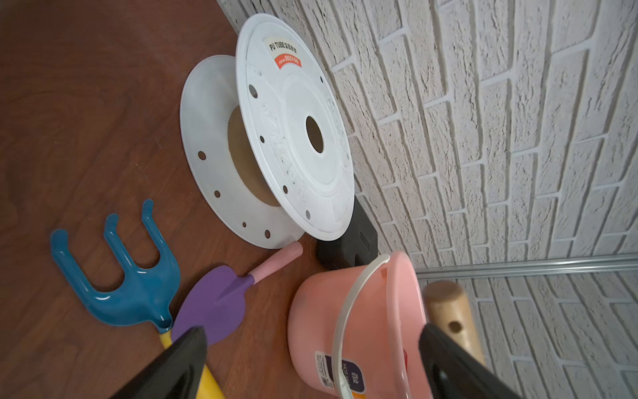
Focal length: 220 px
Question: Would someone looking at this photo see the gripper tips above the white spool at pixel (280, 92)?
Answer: no

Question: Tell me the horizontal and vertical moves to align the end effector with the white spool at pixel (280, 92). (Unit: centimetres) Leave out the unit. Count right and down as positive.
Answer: (-4.1, -8.0)

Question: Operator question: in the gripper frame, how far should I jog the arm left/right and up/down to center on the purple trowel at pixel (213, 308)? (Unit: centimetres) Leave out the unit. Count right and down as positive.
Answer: (-11.1, 12.0)

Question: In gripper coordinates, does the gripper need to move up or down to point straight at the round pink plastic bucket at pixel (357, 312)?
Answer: down

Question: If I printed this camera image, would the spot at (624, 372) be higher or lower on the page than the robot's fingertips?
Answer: lower

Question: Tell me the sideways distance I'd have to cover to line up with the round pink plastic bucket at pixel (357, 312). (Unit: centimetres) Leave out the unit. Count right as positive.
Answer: 5.5

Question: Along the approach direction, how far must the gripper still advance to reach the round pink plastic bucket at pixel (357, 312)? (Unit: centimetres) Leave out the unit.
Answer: 13.3

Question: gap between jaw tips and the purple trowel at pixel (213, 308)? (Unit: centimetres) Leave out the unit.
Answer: 19.8

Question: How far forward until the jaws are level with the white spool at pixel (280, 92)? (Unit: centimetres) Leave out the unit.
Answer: 24.0

